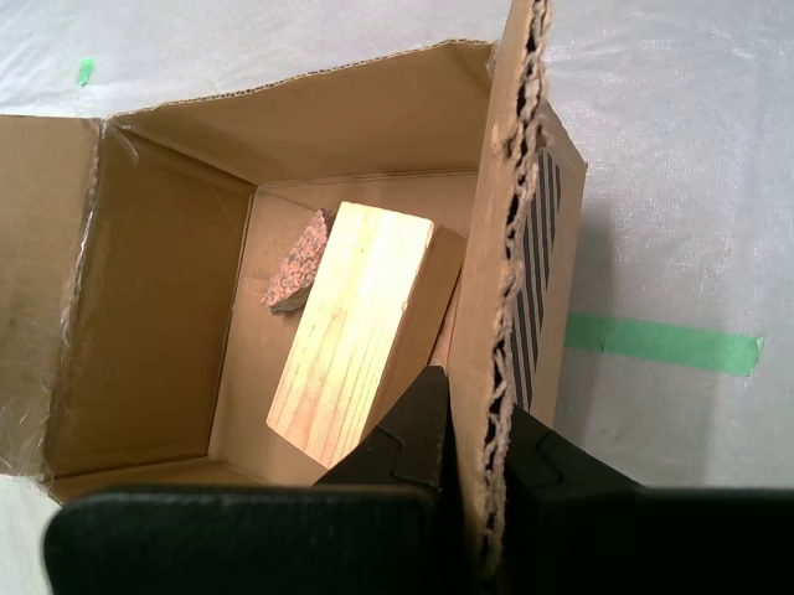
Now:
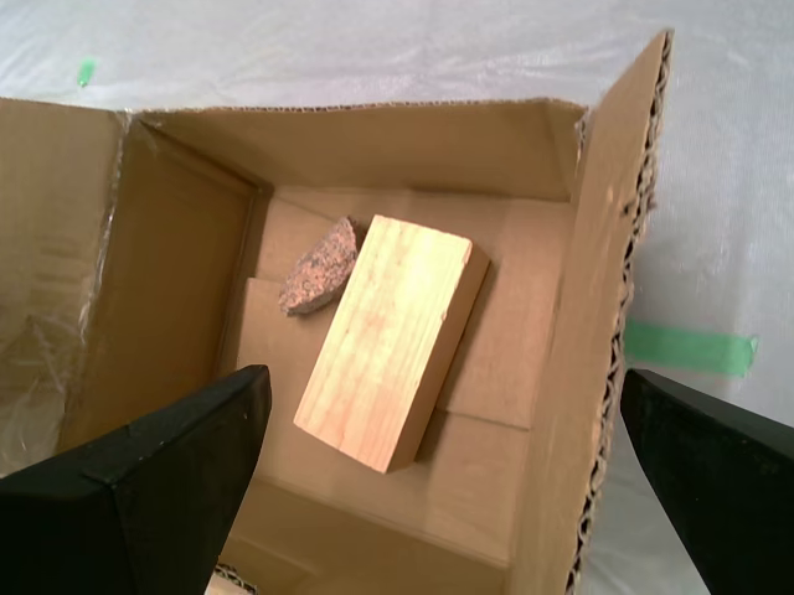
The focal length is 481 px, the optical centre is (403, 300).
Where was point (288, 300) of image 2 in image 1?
[268, 298]
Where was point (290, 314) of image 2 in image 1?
[275, 312]
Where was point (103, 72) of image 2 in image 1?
[103, 71]
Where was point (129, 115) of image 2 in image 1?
[103, 121]
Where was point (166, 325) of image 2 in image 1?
[151, 325]
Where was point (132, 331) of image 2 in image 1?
[114, 332]
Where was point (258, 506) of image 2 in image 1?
hidden
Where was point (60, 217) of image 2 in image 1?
[38, 223]
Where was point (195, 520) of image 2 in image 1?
on the gripper
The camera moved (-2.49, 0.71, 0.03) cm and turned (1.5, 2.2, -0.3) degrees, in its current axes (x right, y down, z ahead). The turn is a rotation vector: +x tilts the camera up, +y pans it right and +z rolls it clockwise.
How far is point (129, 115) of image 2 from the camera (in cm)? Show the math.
Match in image 1: (103, 121)
Lens distortion: small
Without the rotation = (103, 121) rotated by (-1.5, -2.2, 0.3) degrees = (81, 129)
Shift in x = 81 - 129 = -48 px
Pixels from centre = 81 - 403 = -322 px
Depth = (focal length * move right - pixels from centre * move ahead) / shift = (481 * (-2.49) - (-322) * 0.03) / (-48) = (-1197.69 - (-9.66)) / (-48) = -1188.03 / (-48) = 24.8 cm
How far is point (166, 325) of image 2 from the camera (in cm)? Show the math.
Match in image 1: (151, 325)
Lens distortion: small
Without the rotation = (151, 325) rotated by (-1.5, -2.2, 0.3) degrees = (126, 337)
Shift in x = 126 - 166 = -40 px
Pixels from centre = 126 - 403 = -277 px
Depth = (focal length * move right - pixels from centre * move ahead) / shift = (481 * (-2.49) - (-277) * 0.03) / (-40) = (-1197.69 - (-8.31)) / (-40) = -1189.38 / (-40) = 29.7 cm
